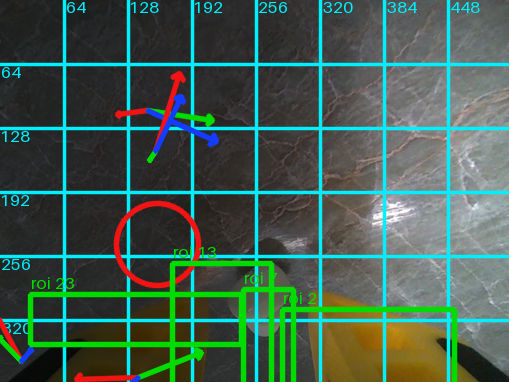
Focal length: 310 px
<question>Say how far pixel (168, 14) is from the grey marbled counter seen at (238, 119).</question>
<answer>As the crow flies, pixel (168, 14) to the grey marbled counter seen at (238, 119) is 3.2 cm.</answer>
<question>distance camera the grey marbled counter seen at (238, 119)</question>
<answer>The camera's distance to the grey marbled counter seen at (238, 119) comes out to 8.7 cm.</answer>
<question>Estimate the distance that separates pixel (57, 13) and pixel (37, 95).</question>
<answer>distance from pixel (57, 13) to pixel (37, 95) is roughly 2.4 cm</answer>
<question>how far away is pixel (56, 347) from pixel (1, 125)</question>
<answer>The straight-line distance between pixel (1, 125) and pixel (56, 347) is 7.4 cm.</answer>
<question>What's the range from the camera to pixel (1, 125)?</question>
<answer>Pixel (1, 125) is at a depth of 9.7 cm.</answer>
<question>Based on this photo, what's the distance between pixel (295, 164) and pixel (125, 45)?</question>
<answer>The 3D distance between pixel (295, 164) and pixel (125, 45) comes to 5.7 cm.</answer>
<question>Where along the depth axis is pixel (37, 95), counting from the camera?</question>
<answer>From the lens, pixel (37, 95) is about 9.1 cm away.</answer>
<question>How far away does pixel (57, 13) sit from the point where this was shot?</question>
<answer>The distance between the lens and pixel (57, 13) is 8.2 cm.</answer>
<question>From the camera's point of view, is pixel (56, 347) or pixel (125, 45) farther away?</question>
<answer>When pixel (125, 45) and pixel (56, 347) are compared by camera distance, the farther is pixel (125, 45).</answer>
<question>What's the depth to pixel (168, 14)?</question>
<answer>The depth of pixel (168, 14) is 7.9 cm.</answer>
